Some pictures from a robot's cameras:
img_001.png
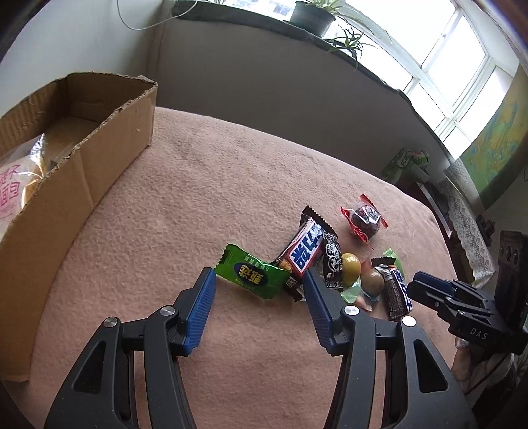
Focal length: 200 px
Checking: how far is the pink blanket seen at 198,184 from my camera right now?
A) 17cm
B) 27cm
A) 17cm
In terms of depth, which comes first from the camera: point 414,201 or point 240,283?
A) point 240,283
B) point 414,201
A) point 240,283
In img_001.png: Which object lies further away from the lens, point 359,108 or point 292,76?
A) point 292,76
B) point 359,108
B) point 359,108
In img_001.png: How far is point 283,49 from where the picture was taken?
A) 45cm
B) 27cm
A) 45cm
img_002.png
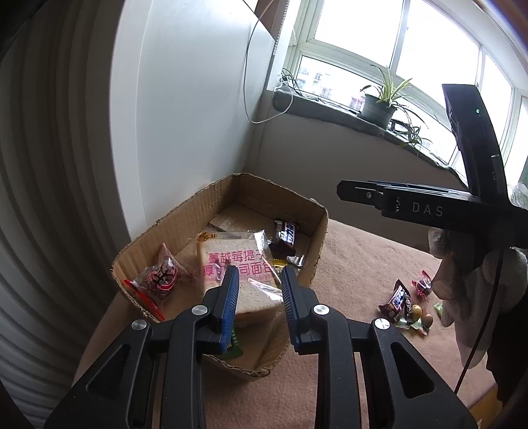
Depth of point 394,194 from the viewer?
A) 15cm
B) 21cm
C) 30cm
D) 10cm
D) 10cm
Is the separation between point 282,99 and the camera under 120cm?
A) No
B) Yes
B) Yes
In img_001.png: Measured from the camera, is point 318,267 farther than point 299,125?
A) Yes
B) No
B) No
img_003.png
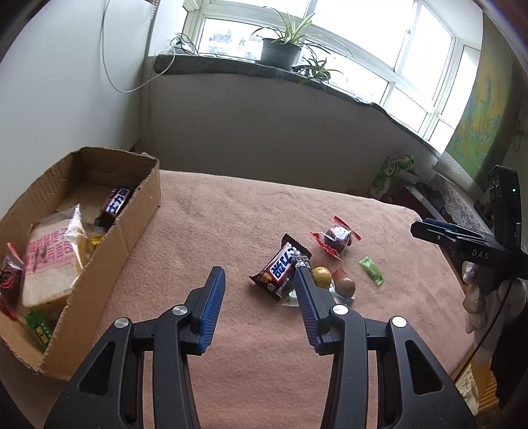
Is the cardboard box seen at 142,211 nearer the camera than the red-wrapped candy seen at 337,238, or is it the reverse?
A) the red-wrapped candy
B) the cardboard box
B) the cardboard box
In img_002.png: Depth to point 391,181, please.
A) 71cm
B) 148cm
A) 71cm
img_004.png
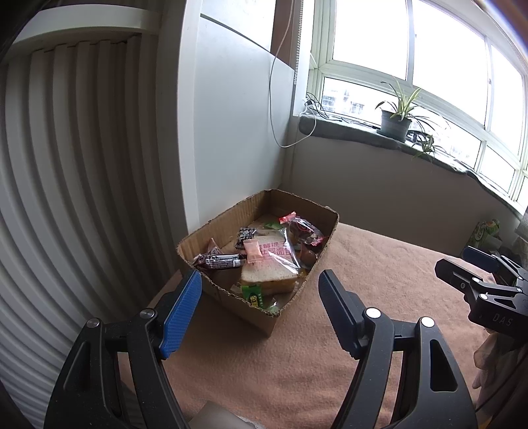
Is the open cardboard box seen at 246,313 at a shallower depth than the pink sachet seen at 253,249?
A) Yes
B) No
A) Yes
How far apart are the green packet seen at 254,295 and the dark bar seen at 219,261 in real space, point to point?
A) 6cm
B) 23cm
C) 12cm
A) 6cm
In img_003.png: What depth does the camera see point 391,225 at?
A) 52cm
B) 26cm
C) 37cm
C) 37cm
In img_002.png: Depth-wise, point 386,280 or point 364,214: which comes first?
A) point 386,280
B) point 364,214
A) point 386,280
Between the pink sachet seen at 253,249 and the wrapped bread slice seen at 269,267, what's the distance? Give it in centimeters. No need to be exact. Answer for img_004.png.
3cm.
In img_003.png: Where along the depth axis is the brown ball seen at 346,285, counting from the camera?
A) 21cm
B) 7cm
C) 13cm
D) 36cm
A) 21cm
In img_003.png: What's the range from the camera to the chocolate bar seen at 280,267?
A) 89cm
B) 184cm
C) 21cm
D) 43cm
C) 21cm
